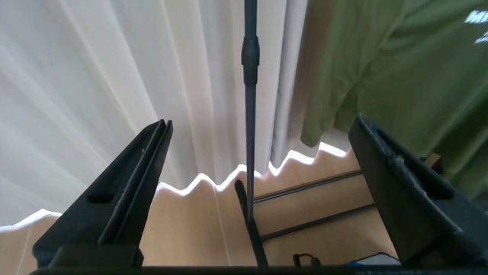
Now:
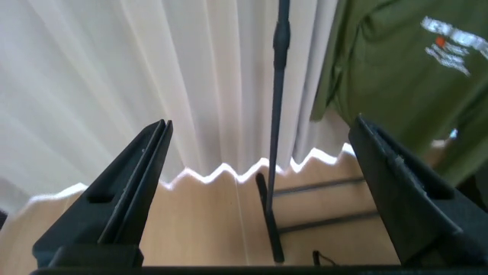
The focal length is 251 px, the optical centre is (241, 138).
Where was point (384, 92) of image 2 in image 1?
[358, 98]
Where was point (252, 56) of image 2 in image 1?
[221, 65]
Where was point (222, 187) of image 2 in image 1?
[200, 198]
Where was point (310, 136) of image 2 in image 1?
[287, 139]
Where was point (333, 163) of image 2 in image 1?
[310, 163]
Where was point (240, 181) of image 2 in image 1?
[219, 190]
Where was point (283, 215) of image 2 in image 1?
[265, 221]
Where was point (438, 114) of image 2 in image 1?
[411, 121]
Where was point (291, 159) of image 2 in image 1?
[269, 163]
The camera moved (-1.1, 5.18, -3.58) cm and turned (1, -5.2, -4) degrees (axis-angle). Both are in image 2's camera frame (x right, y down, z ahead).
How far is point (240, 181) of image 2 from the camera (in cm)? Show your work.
In image 1: (219, 190)
Lens distortion: small
Corrected for the turn = (219, 190) rotated by (-1, 5.2, 4) degrees = (238, 193)
Disparity in y = 193 - 181 = 12 px
Pixels from centre = 193 - 138 = 55 px
Depth = (focal length × move down - pixels from centre × move ahead) / disparity = (251 × 5.18 - 55 × (-3.58)) / 12 = (1300.18 - (-196.9)) / 12 = 1497.08 / 12 = 124.8 cm
